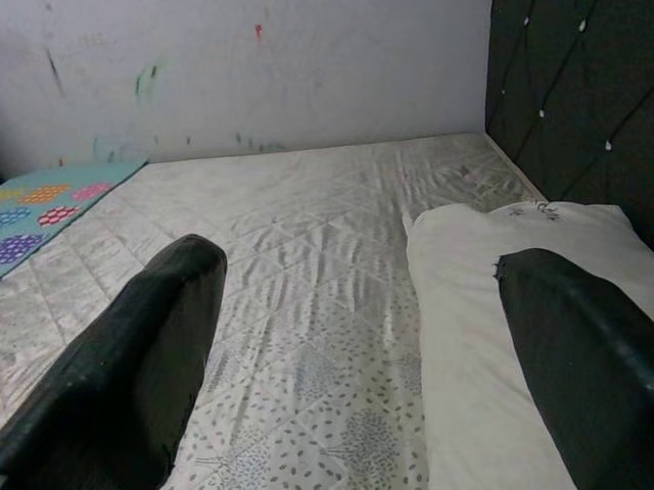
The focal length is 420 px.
* **estimated depth of pixel 548,327:** 0.084 metres
* **depth reading for pixel 528,299:** 0.092 metres
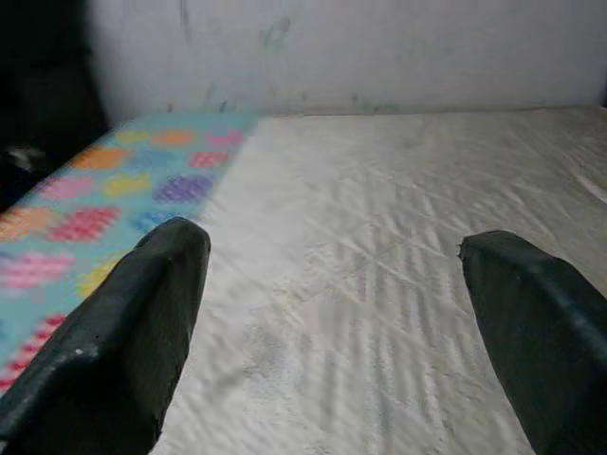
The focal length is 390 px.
* **estimated depth of pixel 528,153:** 1.058 metres
* **depth reading for pixel 482,328:** 0.097 metres
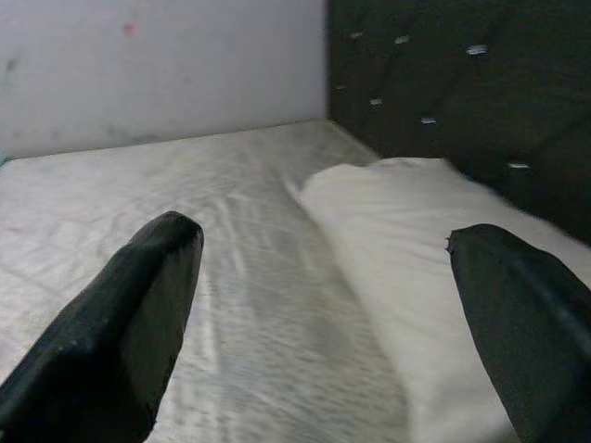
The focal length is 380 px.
* **estimated depth of pixel 250,182:** 1.095 metres
* **depth reading for pixel 575,331:** 0.062 metres
